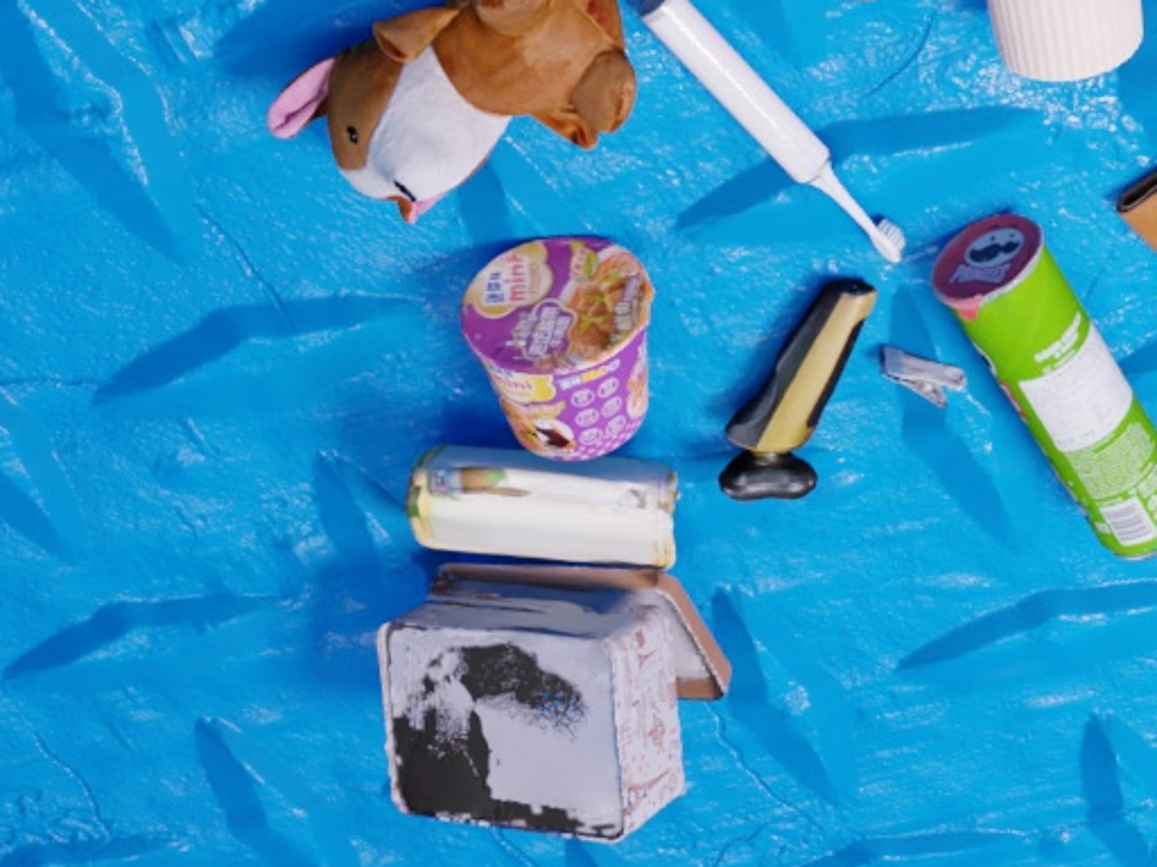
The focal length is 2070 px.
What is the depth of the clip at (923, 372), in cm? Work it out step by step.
Edges: (879, 358), (965, 385)
Actual span across the line of sight ≈ 5.5 cm
Span in pixels = √((965 − 879)² + (385 − 358)²) = 90 px
Distance from the camera = focal length × actual span / span in pixels = 2070 × 5.5 / 90 = 126.5 cm
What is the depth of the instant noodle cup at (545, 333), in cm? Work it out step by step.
Edges: (559, 235), (559, 460)
Actual span across the line of sight ≈ 13.3 cm
Span in pixels = 460 − 235 = 225 px
Distance from the camera = focal length × actual span / span in pixels = 2070 × 13.3 / 225 = 122.4 cm
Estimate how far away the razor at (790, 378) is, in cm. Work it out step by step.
Edges: (828, 281), (755, 501)
Actual span across the line of sight ≈ 14.1 cm
Span in pixels = √((828 − 755)² + (501 − 281)²) = 232 px
Distance from the camera = focal length × actual span / span in pixels = 2070 × 14.1 / 232 = 125.8 cm
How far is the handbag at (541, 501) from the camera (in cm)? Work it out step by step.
Edges: (407, 497), (672, 516)
Actual span across the line of sight ≈ 16.1 cm
Span in pixels = √((672 − 407)² + (516 − 497)²) = 266 px
Distance from the camera = focal length × actual span / span in pixels = 2070 × 16.1 / 266 = 125.3 cm
